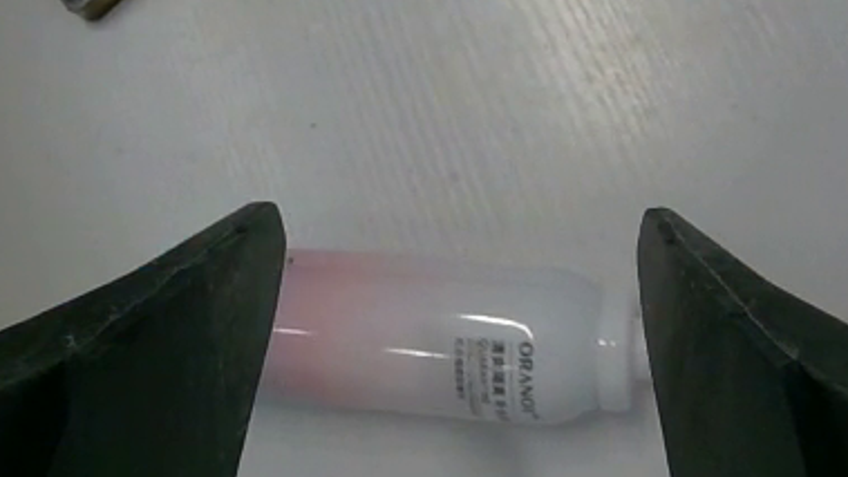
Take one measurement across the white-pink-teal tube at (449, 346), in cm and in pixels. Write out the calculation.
Physical size ≈ 4.1 cm
Edges: (443, 416), (457, 265)
Size in pixels = √((457 - 443)² + (416 - 265)²) = 152 px
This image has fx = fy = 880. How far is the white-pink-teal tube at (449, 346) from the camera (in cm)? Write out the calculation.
Depth = focal length · physical size / size in pixels = 880 · 4.1 / 152 = 23.7 cm
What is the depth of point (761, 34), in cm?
27.2
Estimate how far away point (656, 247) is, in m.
0.13
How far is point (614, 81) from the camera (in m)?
0.28
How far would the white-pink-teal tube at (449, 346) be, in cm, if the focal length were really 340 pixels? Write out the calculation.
Depth = focal length · physical size / size in pixels = 340 · 4.1 / 152 = 9.2 cm
